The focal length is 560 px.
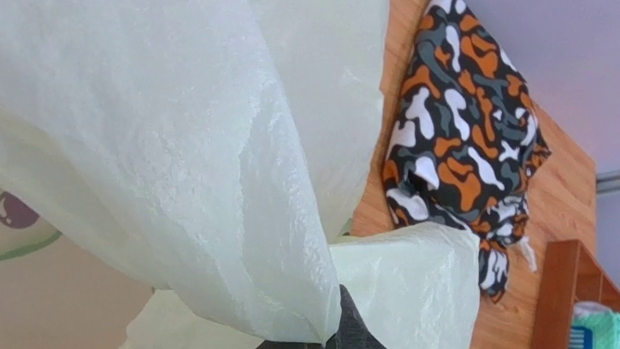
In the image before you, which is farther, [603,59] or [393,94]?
[603,59]

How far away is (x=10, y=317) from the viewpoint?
0.314m

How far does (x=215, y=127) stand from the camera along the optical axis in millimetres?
113

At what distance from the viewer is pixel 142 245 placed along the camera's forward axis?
4.52 inches

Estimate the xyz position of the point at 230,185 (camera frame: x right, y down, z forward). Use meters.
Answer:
(-0.016, 0.002, 0.112)

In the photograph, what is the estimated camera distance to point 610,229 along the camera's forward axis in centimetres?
99.2

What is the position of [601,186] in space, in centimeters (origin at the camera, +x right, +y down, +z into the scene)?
(54.7, 2.4, 102.3)

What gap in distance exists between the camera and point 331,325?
0.106m

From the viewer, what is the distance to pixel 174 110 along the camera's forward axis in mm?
113

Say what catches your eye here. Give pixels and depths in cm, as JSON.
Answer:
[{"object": "bag", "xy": [157, 104], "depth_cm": 11.3}]

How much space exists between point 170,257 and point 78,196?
2.7 cm

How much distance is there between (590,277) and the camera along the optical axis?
0.814m

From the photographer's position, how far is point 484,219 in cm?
61.0

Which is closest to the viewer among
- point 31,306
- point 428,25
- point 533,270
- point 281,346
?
point 281,346

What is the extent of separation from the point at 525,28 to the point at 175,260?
721 millimetres

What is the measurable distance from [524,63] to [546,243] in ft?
0.859

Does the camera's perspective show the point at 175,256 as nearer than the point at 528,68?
Yes
